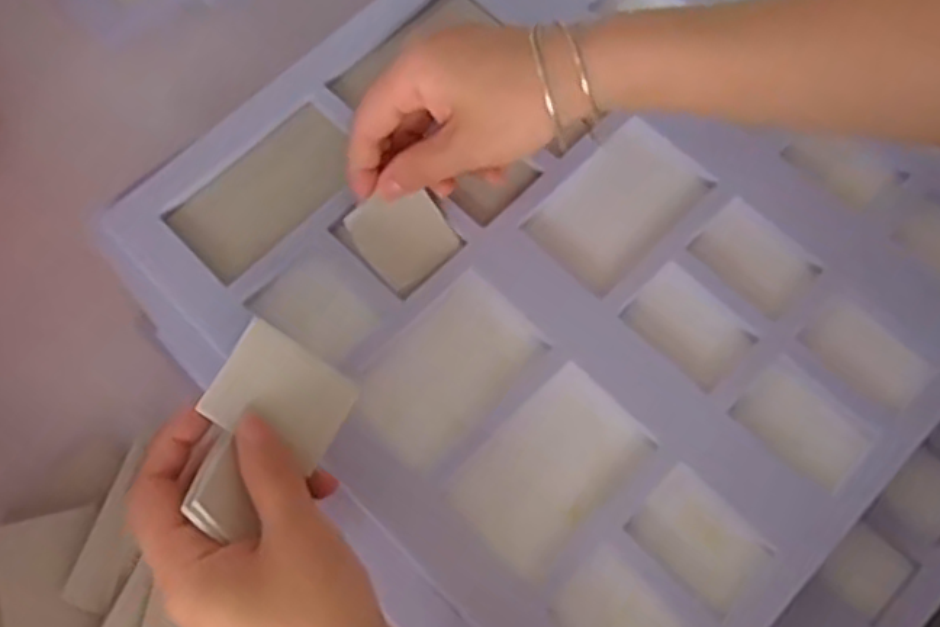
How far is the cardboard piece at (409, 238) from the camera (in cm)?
45.7
